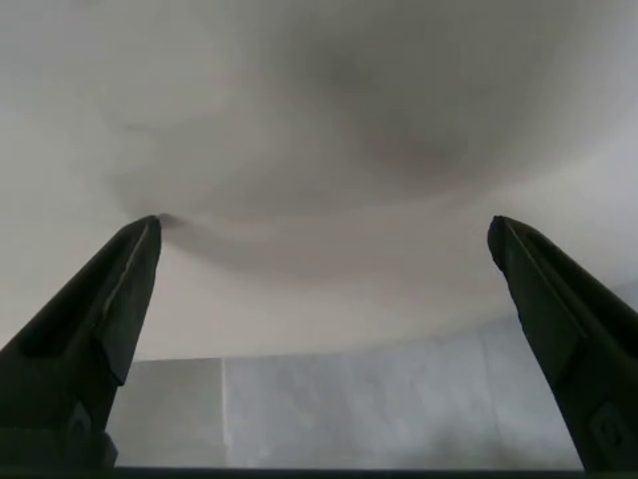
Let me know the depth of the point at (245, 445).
From the lens, the point at (245, 445) is about 869 mm away.
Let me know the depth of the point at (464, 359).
From the lens, the point at (464, 359) is about 642 mm away.
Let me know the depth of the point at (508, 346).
From the lens, the point at (508, 346) is about 609 mm away.
